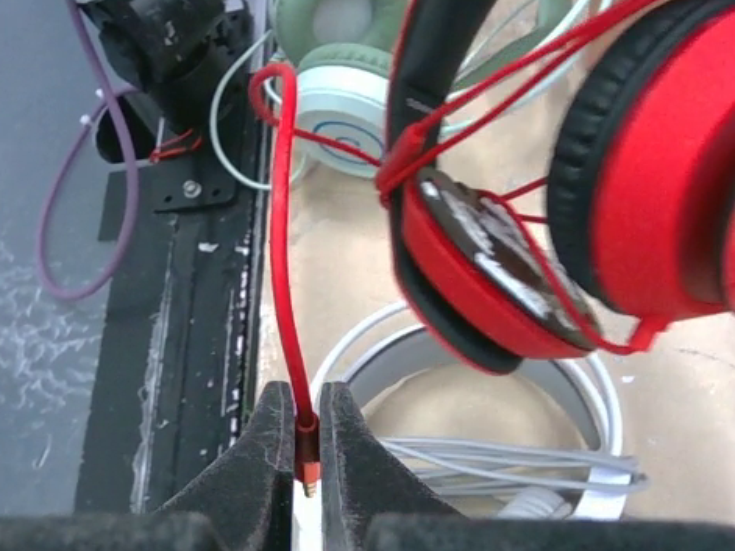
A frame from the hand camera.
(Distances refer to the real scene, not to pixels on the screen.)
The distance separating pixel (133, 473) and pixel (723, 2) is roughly 401 millimetres.
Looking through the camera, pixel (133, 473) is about 428 millimetres away.
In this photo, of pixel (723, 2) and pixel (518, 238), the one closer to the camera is pixel (723, 2).
